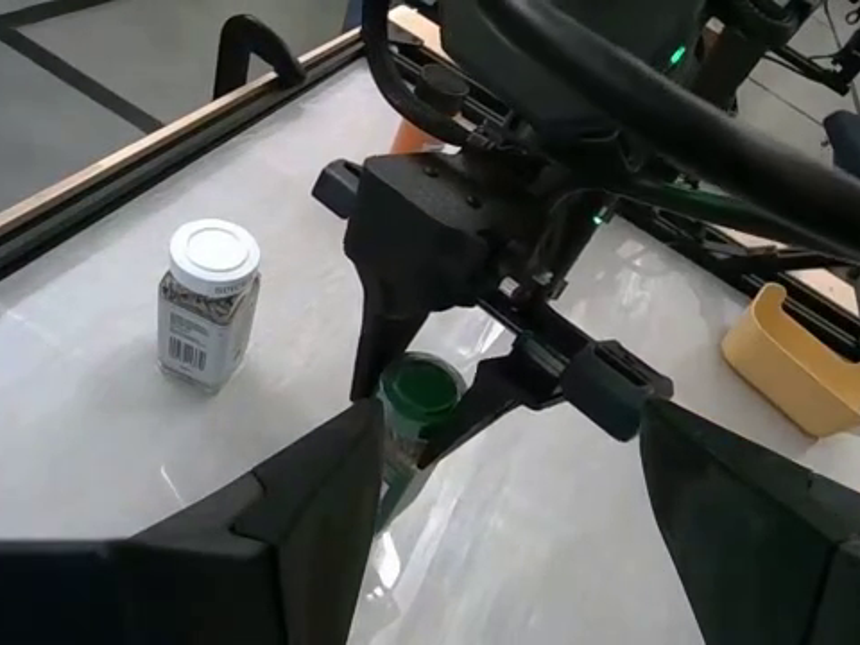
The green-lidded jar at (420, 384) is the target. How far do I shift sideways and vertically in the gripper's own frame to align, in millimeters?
left: 32 and down: 63
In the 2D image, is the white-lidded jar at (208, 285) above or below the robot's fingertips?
above
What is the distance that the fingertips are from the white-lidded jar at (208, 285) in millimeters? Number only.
235
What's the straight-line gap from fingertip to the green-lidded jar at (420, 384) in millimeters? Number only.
166
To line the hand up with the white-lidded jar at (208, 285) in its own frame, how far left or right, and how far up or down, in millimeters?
left: 142 and down: 25
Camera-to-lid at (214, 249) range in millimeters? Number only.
303
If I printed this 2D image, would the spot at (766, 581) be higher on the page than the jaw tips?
nope
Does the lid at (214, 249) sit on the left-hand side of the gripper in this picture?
yep
